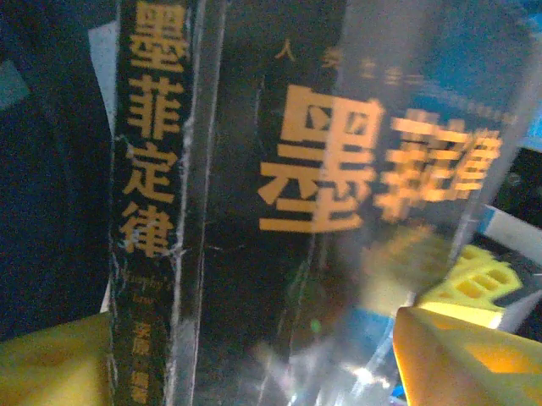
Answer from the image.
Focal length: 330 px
Operator: What's the straight distance from the spot at (x=509, y=151) over to the spot at (x=148, y=345), in centimetres? A rough figure will do.
Robot: 13
Operator: Which is closer: the spot at (x=509, y=151), the spot at (x=148, y=345)?
Robot: spot at (x=148, y=345)
Operator: Range to the spot at (x=17, y=365), in centimetres? A rough figure will do.
Robot: 6
